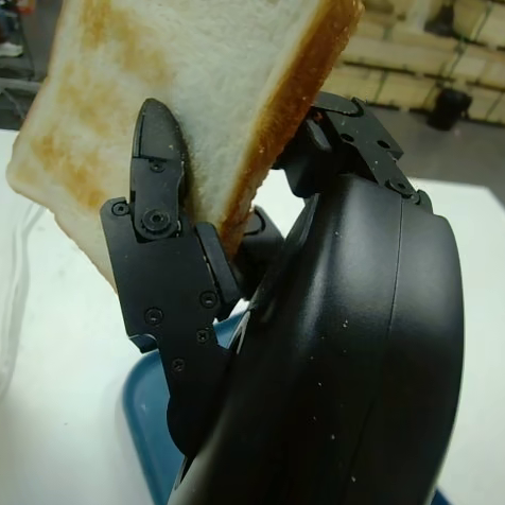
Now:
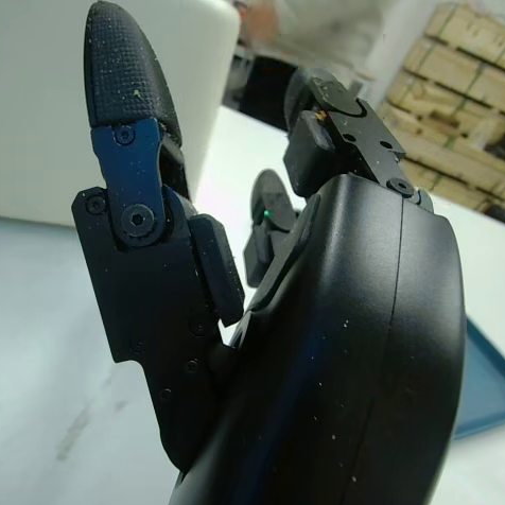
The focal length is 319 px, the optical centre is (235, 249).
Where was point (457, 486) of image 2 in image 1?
out of view
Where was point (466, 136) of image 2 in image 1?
[403, 18]
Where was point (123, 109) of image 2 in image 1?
moved
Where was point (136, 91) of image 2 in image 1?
moved
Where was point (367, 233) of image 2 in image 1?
moved
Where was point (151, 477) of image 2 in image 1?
out of view
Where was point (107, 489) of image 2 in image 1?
out of view
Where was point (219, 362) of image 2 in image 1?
on the gripper
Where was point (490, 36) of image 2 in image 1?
out of view
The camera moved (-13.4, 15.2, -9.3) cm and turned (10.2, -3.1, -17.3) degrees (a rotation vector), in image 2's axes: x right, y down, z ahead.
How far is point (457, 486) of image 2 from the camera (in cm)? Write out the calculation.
Match in image 1: out of view, so can't triangulate
Depth by eye ≈ 17.5 cm
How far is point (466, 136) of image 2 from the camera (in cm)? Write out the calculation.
Match in image 1: (403, 18)
Lens distortion: small
Corrected for the turn = (403, 18) rotated by (-10.2, 3.1, 17.3) degrees = (459, 145)
Parallax in y = 145 − 136 = 9 px, too small to triangulate
Depth by eye ≈ 349.1 cm
